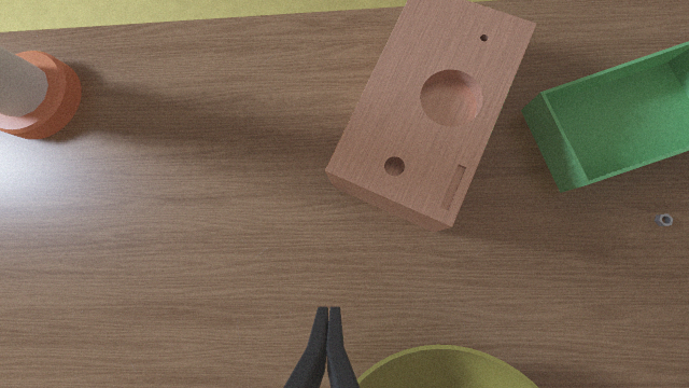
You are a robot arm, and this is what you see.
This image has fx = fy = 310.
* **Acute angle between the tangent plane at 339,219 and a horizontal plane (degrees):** 0
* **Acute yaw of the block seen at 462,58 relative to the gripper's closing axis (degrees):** 64
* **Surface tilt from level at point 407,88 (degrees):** 0
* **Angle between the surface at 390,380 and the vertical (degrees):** 46
